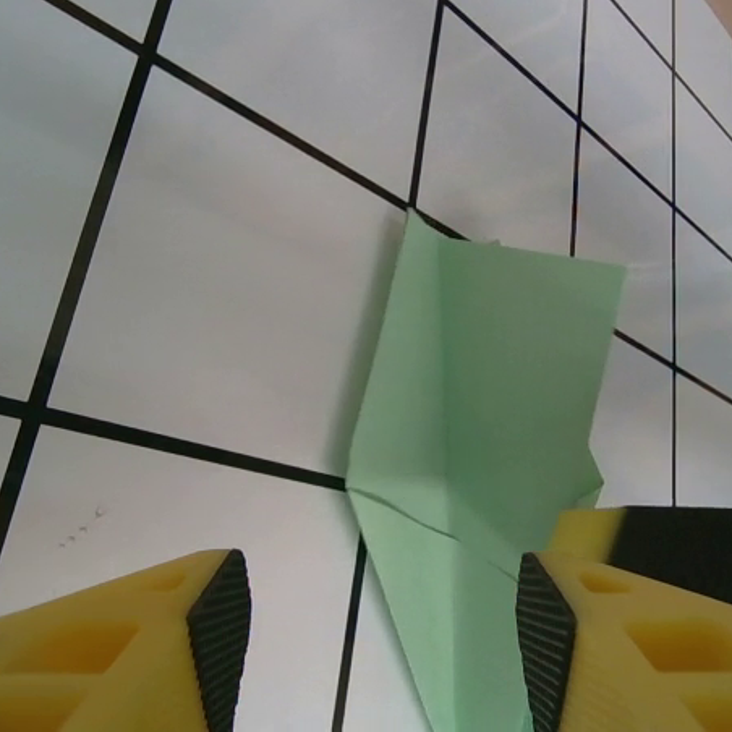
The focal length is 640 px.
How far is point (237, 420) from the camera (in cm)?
17.4
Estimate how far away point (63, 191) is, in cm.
15.3
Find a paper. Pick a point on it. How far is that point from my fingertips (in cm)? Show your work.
Where the fingertips would meet: pixel (383, 580), depth ≈ 9.4 cm
Paper: pixel (491, 360), depth ≈ 21.7 cm
Ahead = object depth - fingertip depth = 21.7 - 9.4 = 12.3 cm
Right of the fingertips ≈ 3.8 cm
Down from the fingertips ≈ -3.0 cm
Straight-line distance = √(ahead² + right² + down²) = √(12.3² + 3.8² + (-3.0)²) = 13.2 cm
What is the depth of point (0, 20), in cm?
14.9
